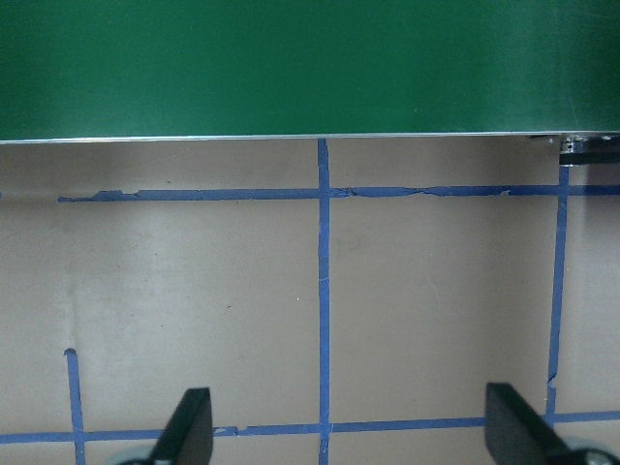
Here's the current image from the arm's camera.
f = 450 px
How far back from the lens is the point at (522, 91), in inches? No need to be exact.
14 in
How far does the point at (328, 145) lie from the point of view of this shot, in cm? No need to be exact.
43 cm
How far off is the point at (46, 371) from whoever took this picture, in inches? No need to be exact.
17 in
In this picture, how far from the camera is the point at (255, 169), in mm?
426 mm
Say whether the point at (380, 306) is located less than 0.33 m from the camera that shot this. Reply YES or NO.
NO
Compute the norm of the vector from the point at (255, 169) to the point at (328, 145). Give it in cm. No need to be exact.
7 cm
